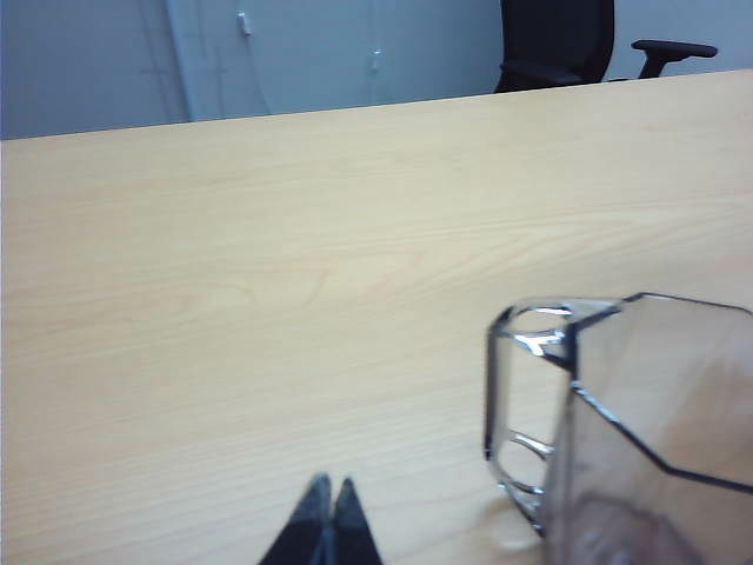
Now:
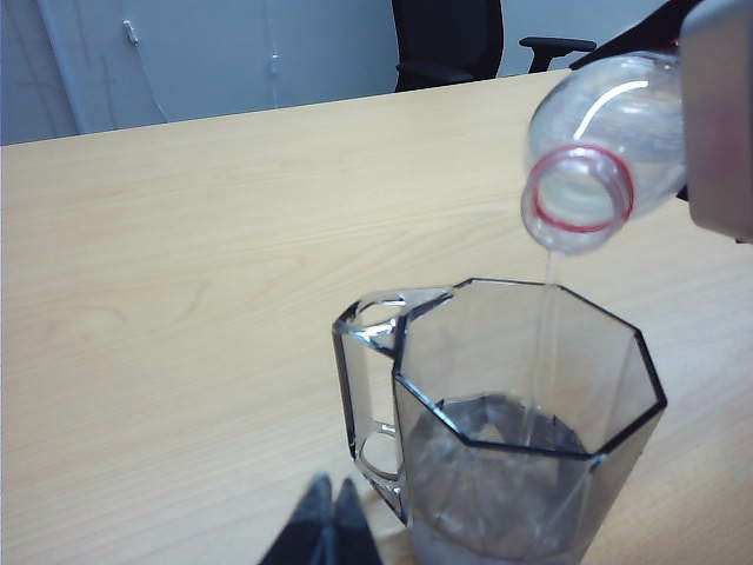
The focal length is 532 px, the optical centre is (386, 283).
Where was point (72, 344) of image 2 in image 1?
[205, 319]
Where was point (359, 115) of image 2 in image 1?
[471, 114]
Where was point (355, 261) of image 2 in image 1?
[472, 262]
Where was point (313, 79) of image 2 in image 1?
[412, 76]
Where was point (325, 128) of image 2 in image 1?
[437, 126]
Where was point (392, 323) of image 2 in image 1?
[557, 332]
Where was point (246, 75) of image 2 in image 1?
[348, 71]
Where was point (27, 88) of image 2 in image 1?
[147, 75]
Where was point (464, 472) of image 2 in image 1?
[649, 499]
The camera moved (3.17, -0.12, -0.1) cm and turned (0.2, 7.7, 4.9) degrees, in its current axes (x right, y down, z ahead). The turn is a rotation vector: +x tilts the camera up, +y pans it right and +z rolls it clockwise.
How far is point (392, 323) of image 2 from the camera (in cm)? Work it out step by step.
In image 1: (557, 332)
Lens distortion: small
Without the rotation = (557, 332) rotated by (-0.2, -7.7, -4.9) degrees = (485, 321)
Disparity in x = 485 − 392 = 93 px
Pixels from centre = 485 − 386 = 99 px
Depth = (focal length × move right − pixels from centre × move ahead) ÷ disparity = (532 × 3.17 − 99 × (-0.1)) ÷ 93 = (1686.44 − (-9.9)) ÷ 93 = 1696.34 ÷ 93 = 18.2 cm
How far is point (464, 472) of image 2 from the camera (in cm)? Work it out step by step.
In image 1: (649, 499)
Lens distortion: small
Without the rotation = (649, 499) rotated by (-0.2, -7.7, -4.9) degrees = (582, 470)
Disparity in x = 582 − 464 = 118 px
Pixels from centre = 582 − 386 = 196 px
Depth = (focal length × move right − pixels from centre × move ahead) ÷ disparity = (532 × 3.17 − 196 × (-0.1)) ÷ 118 = (1686.44 − (-19.6)) ÷ 118 = 1706.04 ÷ 118 = 14.5 cm
